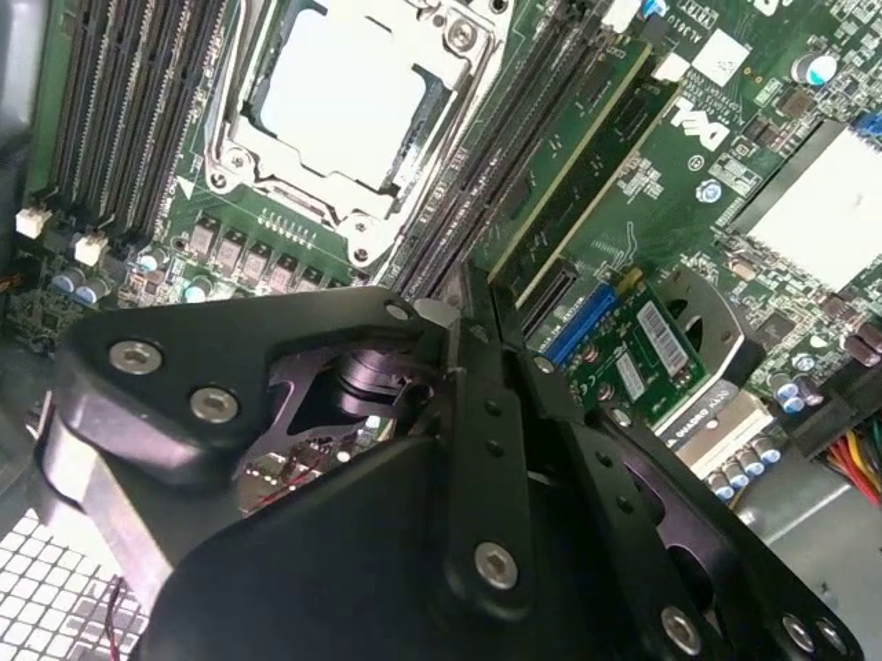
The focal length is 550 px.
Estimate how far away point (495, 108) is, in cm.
17.4
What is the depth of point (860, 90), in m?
0.168
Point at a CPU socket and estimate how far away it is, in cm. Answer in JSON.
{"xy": [350, 99], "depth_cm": 16.9}
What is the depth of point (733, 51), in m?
0.164
